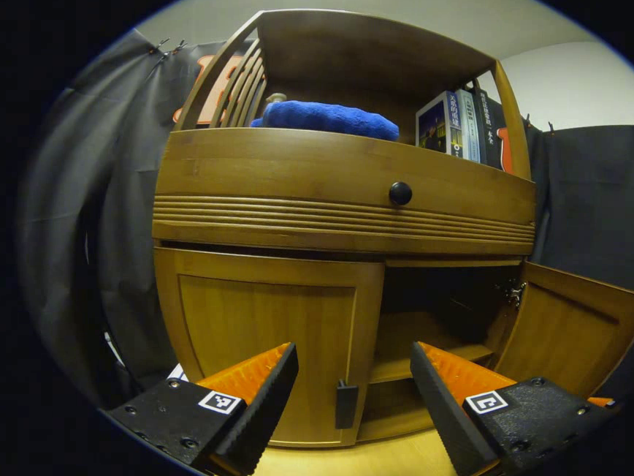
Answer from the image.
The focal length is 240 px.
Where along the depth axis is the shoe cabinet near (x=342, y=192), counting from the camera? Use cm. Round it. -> About 24 cm.
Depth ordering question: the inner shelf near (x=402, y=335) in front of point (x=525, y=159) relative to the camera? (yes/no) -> No.
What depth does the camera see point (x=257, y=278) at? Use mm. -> About 246 mm.
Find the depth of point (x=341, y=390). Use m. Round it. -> About 0.27 m.
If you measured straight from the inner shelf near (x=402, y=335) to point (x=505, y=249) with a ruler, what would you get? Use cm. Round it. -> About 29 cm.
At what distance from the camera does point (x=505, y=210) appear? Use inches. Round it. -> About 10 in.
